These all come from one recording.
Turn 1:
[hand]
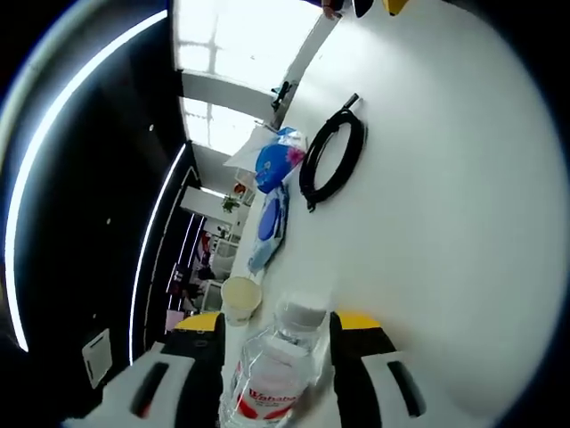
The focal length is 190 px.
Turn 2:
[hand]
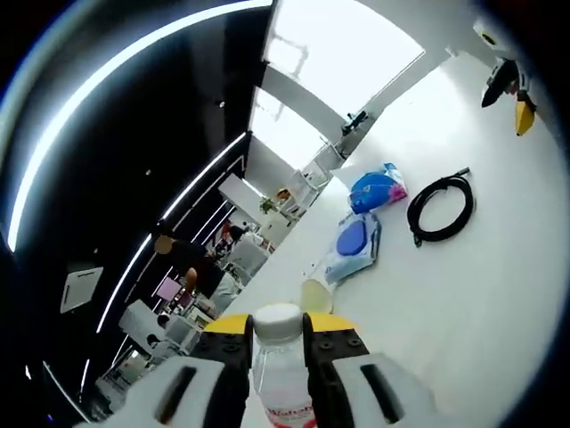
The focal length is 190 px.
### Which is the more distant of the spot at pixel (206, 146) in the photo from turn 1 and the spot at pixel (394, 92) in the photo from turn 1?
The spot at pixel (206, 146) in the photo from turn 1

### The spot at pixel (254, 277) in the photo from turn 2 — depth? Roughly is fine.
41 inches

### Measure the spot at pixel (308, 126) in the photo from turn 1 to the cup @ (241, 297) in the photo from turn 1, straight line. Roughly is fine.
16 inches

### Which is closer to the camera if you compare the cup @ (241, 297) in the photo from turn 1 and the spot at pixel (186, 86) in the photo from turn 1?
The cup @ (241, 297) in the photo from turn 1

